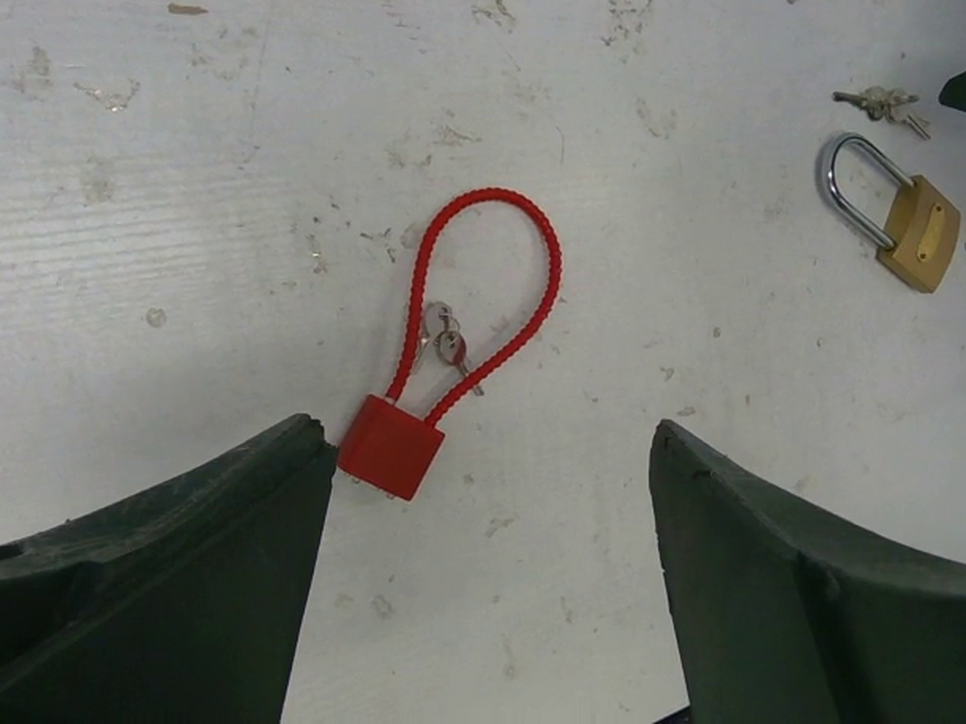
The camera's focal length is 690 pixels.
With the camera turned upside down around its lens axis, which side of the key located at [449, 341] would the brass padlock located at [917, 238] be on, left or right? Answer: left
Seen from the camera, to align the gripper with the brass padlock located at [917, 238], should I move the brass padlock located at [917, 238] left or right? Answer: left
